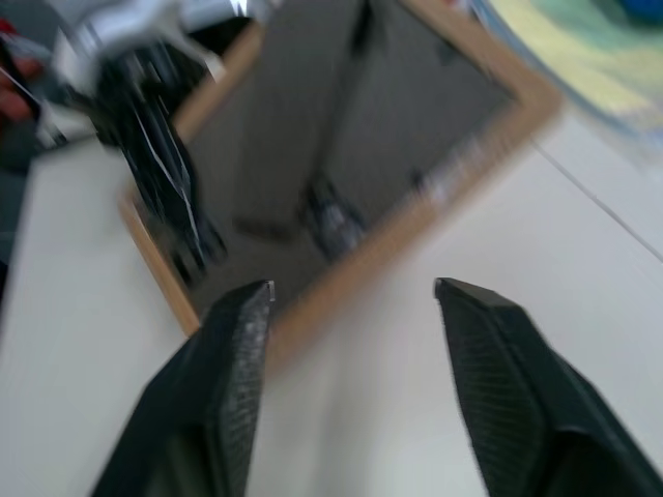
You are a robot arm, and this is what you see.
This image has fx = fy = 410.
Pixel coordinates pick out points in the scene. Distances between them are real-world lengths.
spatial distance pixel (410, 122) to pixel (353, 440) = 13.4 centimeters
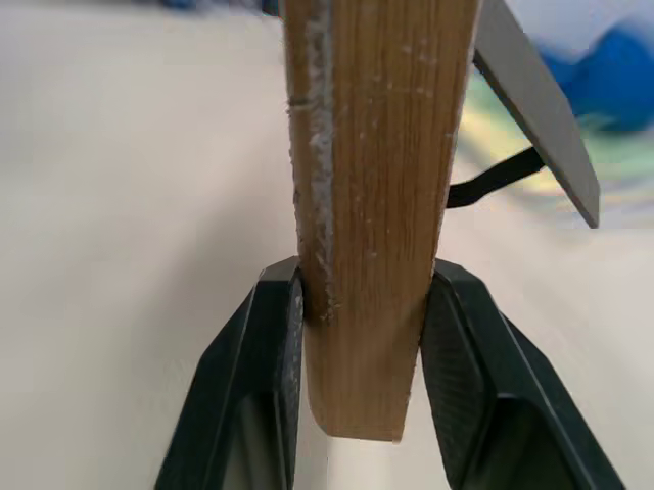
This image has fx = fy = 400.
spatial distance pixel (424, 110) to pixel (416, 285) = 3.3 centimeters
